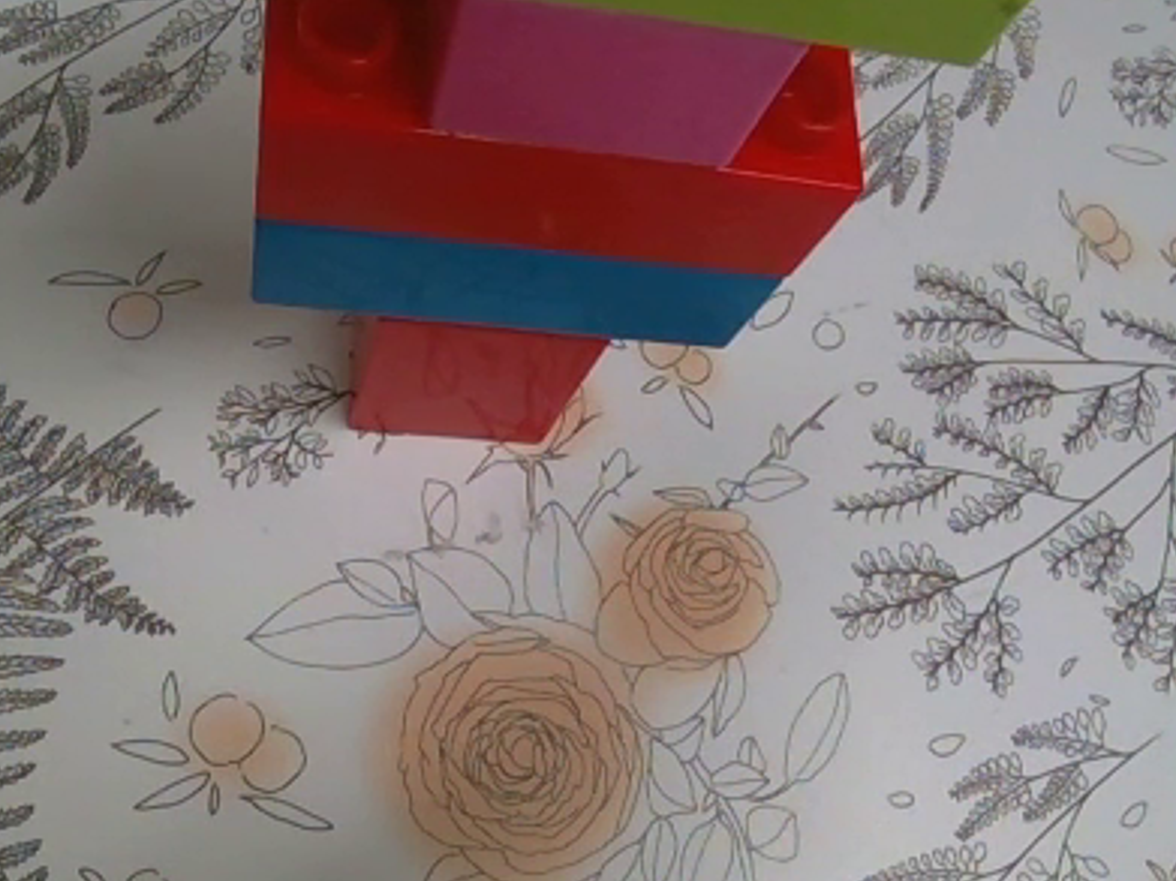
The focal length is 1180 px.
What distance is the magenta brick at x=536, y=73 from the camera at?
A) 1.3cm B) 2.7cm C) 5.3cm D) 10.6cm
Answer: D
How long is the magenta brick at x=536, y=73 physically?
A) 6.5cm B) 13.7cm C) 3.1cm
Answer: C
